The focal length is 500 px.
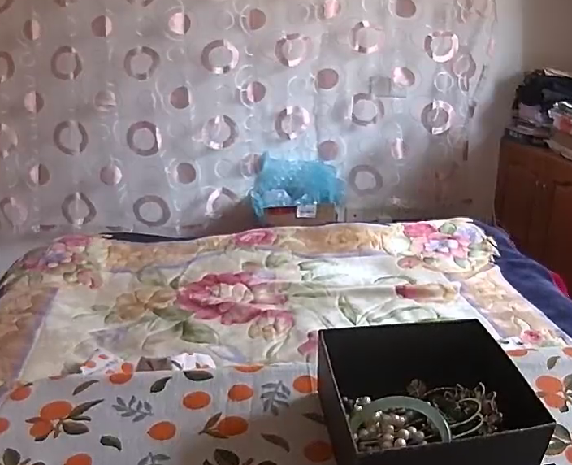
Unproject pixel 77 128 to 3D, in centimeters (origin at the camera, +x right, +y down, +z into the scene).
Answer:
(-88.3, -47.1, 198.4)

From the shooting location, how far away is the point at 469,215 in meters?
2.285

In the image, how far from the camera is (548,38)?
208.0 cm

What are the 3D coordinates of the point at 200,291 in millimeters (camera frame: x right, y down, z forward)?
(-209, 139, 1200)

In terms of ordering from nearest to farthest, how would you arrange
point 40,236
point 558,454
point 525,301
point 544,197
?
point 558,454, point 525,301, point 544,197, point 40,236

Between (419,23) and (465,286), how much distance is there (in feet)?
4.397

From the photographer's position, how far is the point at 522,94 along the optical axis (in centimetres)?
211.6

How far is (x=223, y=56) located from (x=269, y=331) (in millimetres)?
1380

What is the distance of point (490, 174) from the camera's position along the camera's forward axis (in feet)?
7.425

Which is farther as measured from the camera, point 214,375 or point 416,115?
point 416,115

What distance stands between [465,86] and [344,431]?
2.148 metres

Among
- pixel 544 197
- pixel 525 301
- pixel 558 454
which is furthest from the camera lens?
pixel 544 197

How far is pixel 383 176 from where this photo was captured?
7.260 feet

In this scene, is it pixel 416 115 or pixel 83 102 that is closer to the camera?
pixel 83 102

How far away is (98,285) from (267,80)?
1.202 meters

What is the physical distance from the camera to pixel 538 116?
201.0cm

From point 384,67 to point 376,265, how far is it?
1.109 meters

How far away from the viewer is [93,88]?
194.1 centimetres

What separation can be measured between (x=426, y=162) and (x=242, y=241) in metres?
1.103

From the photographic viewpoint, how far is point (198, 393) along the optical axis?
37.7cm

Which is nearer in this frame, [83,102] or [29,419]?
[29,419]

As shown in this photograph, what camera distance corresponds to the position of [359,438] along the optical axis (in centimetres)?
30.6

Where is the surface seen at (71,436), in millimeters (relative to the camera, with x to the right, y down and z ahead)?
(-164, 145, 327)
